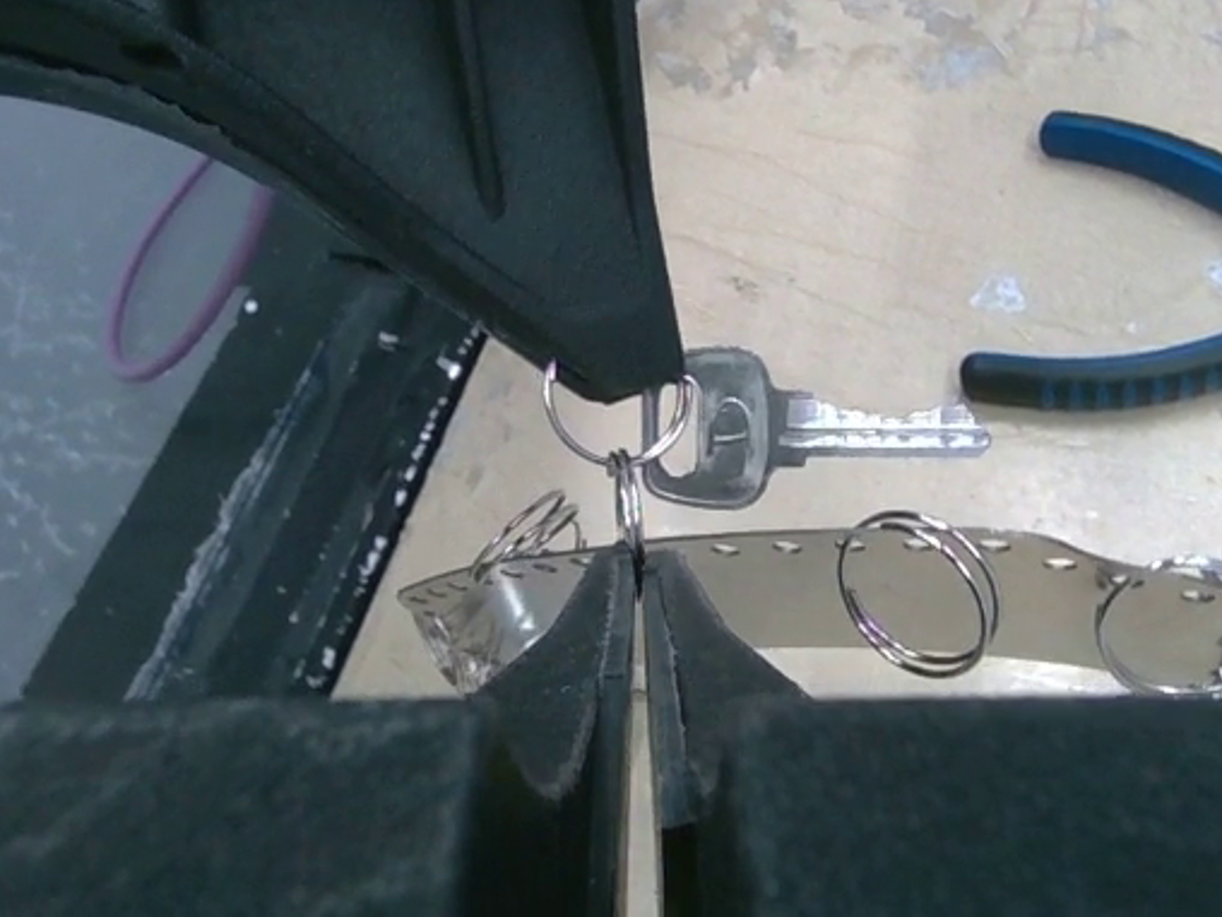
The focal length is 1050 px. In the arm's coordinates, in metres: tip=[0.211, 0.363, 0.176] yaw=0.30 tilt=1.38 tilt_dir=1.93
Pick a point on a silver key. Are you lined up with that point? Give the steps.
Silver key: at (766, 424)
Spot straight below the gripper: (797, 758)
Offset right in the picture ≈ 0.017 m (as if seen from straight overhead; perspective puts the point's pixel left of the landing spot)
Offset up in the picture ≈ 0.022 m
Picture right, in the arm's axes = (cos(yaw), sin(yaw)) = (cos(0.30), sin(0.30)) = (0.955, 0.296)
Picture up, in the arm's axes = (-sin(yaw), cos(yaw)) = (-0.296, 0.955)
Move = offset right × picture right + offset up × picture up = 0.017 × (0.955, 0.296) + 0.022 × (-0.296, 0.955) = (0.010, 0.026) m
Goal = tip + move = (0.211, 0.363) + (0.010, 0.026) = (0.221, 0.389) m
Length of the move = √(0.010² + 0.026²) = 0.028 m
Lined up (within 0.02 m)? 0.028 ≥ 0.02, so no
